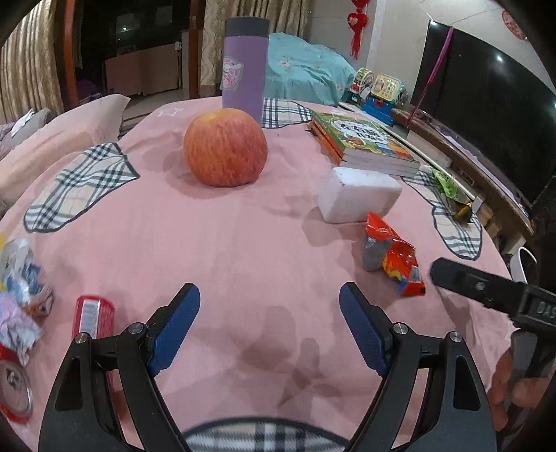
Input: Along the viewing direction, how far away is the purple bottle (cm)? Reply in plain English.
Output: Somewhere near 22.9 centimetres.
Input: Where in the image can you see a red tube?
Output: (94, 316)
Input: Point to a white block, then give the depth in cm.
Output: (358, 198), 18.4 centimetres
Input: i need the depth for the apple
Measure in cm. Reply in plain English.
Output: Estimated at 19.5 centimetres.
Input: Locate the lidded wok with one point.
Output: I'd need a view that shows the lidded wok, and this one doesn't.
